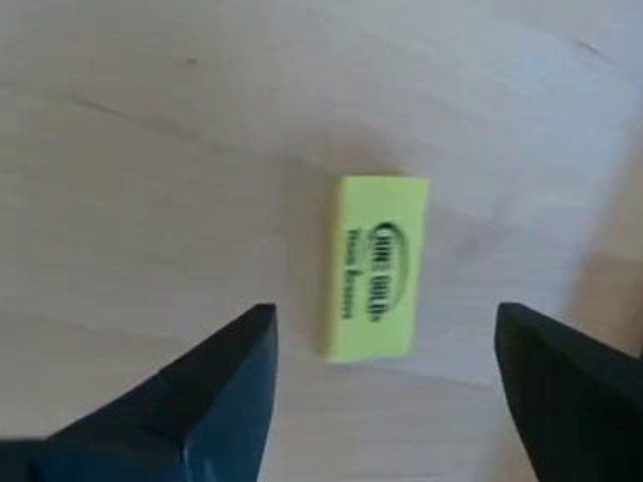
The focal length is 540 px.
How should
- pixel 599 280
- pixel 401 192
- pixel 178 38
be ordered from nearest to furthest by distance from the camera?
1. pixel 178 38
2. pixel 401 192
3. pixel 599 280

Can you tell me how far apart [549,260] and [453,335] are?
3.6 centimetres

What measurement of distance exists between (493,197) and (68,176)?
4.01 inches

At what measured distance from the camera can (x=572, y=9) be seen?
0.134 metres

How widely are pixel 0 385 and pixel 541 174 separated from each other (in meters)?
0.141

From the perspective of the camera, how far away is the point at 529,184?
0.145 m

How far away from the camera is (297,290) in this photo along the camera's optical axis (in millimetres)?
133

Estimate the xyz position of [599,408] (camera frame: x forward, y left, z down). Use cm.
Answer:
(7.0, -3.7, 2.2)

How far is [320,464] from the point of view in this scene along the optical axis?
150 mm

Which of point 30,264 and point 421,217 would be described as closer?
point 30,264

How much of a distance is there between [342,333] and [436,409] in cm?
4.5

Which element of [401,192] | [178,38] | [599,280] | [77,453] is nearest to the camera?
[77,453]

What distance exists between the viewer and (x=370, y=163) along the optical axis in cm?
12.9

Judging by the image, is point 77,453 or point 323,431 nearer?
point 77,453

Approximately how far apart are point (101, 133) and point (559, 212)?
4.69 inches

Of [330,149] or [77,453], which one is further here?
[330,149]

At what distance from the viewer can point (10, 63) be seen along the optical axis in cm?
10.1

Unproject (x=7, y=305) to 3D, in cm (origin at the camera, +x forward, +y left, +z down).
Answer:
(11.3, 6.6, 1.4)

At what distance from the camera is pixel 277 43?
11.5 centimetres

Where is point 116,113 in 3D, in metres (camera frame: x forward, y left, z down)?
(0.109, 0.041, -0.026)

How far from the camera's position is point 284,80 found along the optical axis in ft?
0.385

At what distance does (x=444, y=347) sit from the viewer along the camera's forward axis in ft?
0.497

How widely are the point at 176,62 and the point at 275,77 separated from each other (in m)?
0.021
